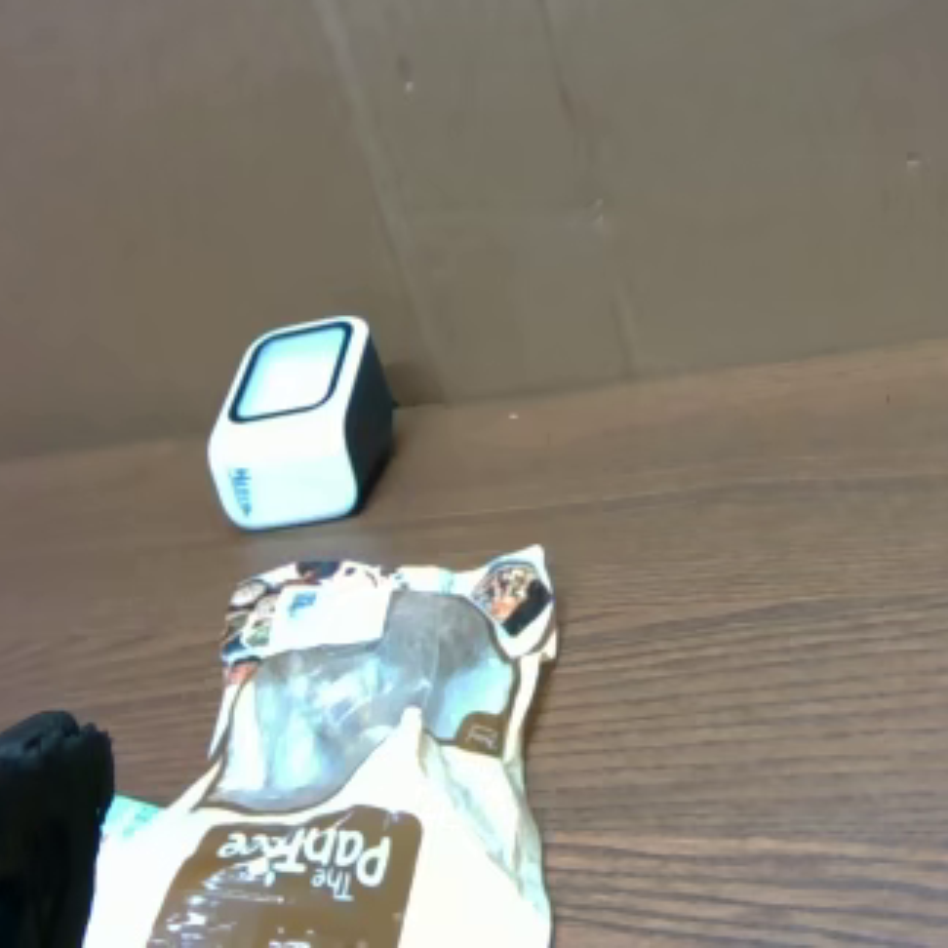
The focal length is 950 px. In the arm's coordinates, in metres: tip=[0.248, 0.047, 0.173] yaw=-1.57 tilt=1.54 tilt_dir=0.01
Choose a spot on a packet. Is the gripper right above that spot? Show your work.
Packet: at (346, 835)
Spot straight below the gripper: below the picture
Error right in the picture: about -0.114 m
Error up in the picture: about 0.132 m
Picture right, in the arm's axes = (cos(yaw), sin(yaw)) = (cos(-1.57), sin(-1.57)) = (0.001, -1.000)
Picture up, in the arm's axes = (-sin(yaw), cos(yaw)) = (1.000, 0.001)
Move = error right * picture right + error up * picture up = -0.114 * (0.001, -1.000) + 0.132 * (1.000, 0.001) = (0.132, 0.114) m
Target = tip + move = (0.248, 0.047) + (0.132, 0.114) = (0.380, 0.161) m
Length of the move = sqrt(0.132^2 + 0.114^2) = 0.174 m
Lined up (within 0.02 m)? 0.174 >= 0.02, so no
